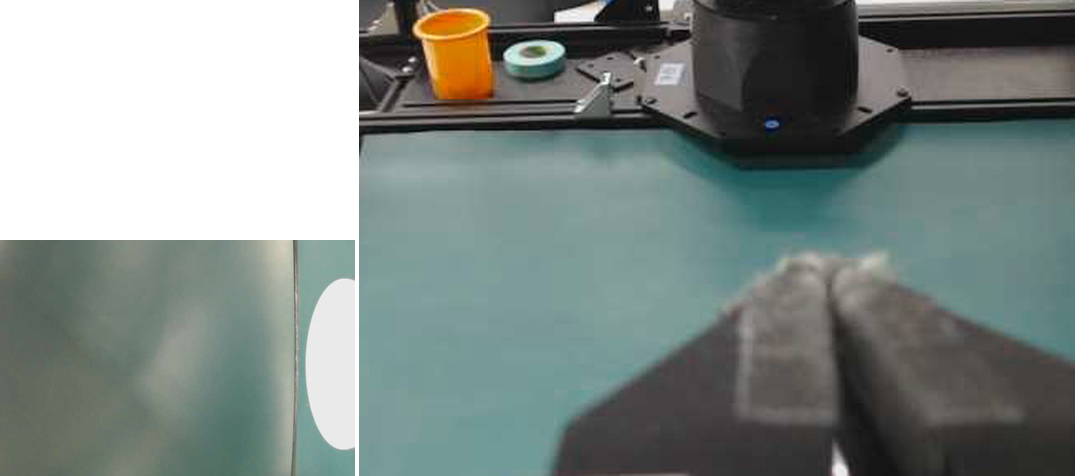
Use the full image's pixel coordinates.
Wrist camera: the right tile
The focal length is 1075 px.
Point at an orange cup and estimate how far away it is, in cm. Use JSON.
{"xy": [460, 55], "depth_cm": 82.3}
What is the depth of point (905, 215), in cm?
68.8
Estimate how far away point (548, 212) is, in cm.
70.1
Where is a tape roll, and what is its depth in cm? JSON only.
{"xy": [536, 58], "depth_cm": 87.2}
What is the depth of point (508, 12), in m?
1.72
